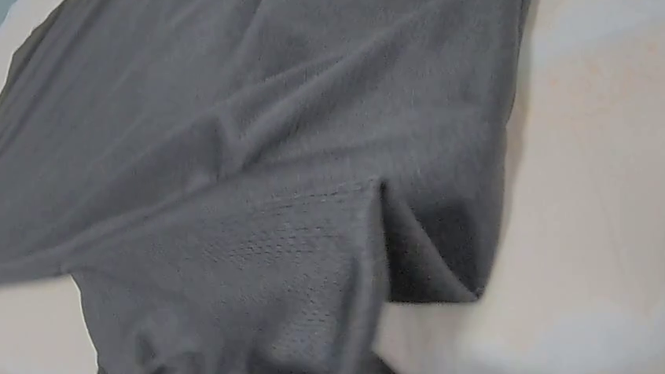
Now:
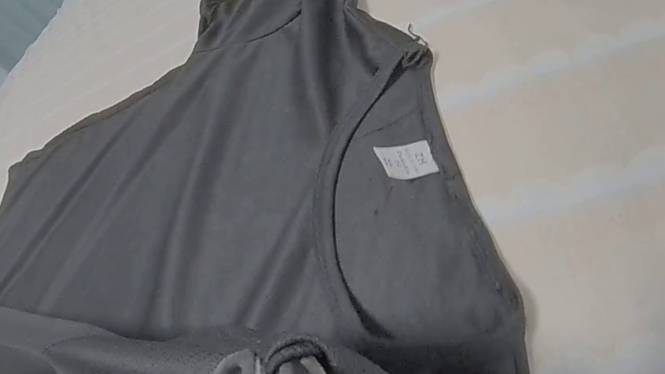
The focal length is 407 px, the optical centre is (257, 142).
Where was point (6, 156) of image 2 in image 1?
out of view
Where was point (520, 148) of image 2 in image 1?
out of view
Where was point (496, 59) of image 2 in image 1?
out of view
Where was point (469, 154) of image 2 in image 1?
out of view
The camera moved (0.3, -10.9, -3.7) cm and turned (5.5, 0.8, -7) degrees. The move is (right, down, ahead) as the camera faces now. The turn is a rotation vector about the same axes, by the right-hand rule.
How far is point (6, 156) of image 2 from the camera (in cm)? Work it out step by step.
Same point in image 1: out of view, so can't triangulate
Depth: about 68.2 cm
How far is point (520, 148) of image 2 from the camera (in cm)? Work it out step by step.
Same point in image 1: out of view, so can't triangulate
Depth: about 18.2 cm
